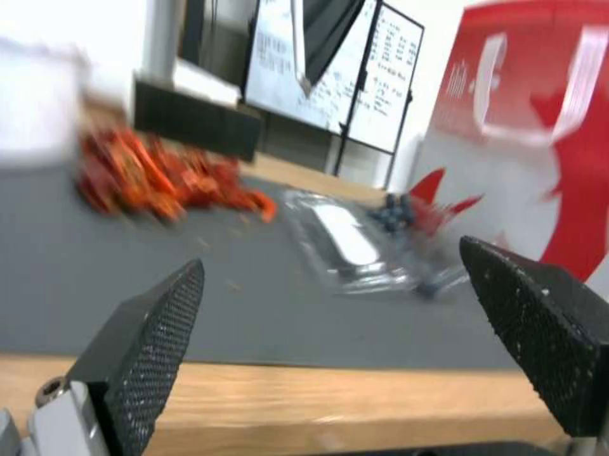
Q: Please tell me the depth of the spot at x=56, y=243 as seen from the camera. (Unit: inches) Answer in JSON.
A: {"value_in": 8.0}
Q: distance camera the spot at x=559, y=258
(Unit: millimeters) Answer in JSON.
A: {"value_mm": 395}
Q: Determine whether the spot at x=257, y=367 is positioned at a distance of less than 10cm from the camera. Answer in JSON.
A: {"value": false}
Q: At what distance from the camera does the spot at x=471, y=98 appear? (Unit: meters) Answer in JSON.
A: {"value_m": 0.474}
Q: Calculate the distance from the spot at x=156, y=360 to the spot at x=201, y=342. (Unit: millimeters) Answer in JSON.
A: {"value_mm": 92}
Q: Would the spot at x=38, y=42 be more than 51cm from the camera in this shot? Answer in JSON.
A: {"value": false}
